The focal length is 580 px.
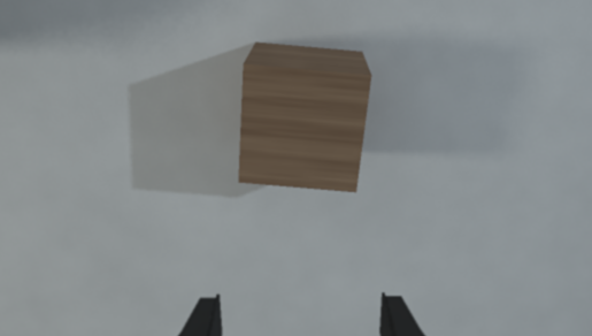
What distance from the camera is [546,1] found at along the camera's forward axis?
249 millimetres

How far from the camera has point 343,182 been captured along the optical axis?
0.23m

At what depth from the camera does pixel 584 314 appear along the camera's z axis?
307 millimetres

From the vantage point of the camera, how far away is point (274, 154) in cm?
22.8

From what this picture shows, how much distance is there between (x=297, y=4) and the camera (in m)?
0.25

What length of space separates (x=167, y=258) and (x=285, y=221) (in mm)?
66

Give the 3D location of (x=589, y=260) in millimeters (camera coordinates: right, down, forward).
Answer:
(150, 47, 295)

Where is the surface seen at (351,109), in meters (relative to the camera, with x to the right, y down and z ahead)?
(0.021, -0.022, 0.221)

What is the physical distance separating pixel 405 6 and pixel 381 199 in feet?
0.30

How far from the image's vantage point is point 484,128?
0.888 feet

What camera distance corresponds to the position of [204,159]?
0.28 metres

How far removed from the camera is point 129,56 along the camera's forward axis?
264mm
